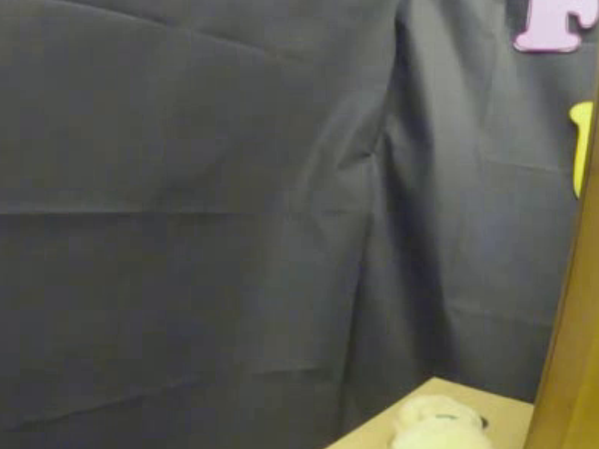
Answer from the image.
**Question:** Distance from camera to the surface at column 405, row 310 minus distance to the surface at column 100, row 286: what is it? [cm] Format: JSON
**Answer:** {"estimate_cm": 38.3}

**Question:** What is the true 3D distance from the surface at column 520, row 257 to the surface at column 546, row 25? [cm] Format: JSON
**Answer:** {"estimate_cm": 66.0}

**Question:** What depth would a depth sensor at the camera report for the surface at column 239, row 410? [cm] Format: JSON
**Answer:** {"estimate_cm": 98.8}

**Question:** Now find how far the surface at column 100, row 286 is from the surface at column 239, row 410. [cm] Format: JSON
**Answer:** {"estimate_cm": 44.7}

